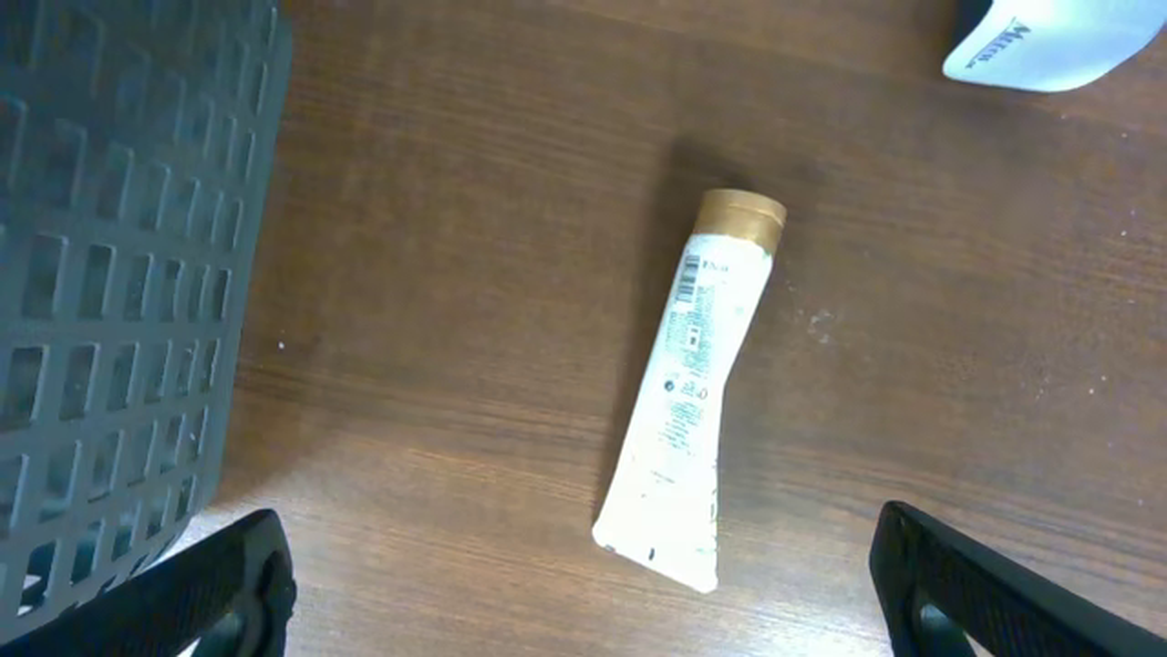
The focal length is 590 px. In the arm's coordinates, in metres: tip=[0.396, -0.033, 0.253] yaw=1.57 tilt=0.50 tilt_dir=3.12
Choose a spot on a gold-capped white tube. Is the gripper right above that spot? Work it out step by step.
Gold-capped white tube: pixel (690, 411)
Spot straight below the gripper: (577, 403)
Offset right in the picture ≈ 0.059 m
Offset up in the picture ≈ 0.000 m
Picture right, in the arm's axes = (cos(yaw), sin(yaw)) = (cos(1.57), sin(1.57)) = (0.001, 1.000)
Picture up, in the arm's axes = (-sin(yaw), cos(yaw)) = (-1.000, 0.001)
Move = offset right × picture right + offset up × picture up = 0.059 × (0.001, 1.000) + 0.000 × (-1.000, 0.001) = (0.000, 0.059) m
New position = tip + move = (0.396, -0.033) + (0.000, 0.059) = (0.396, 0.026) m
Length of the move = √(0.000² + 0.059²) = 0.059 m
Lined up (within 0.02 m)? 0.059 ≥ 0.02, so no
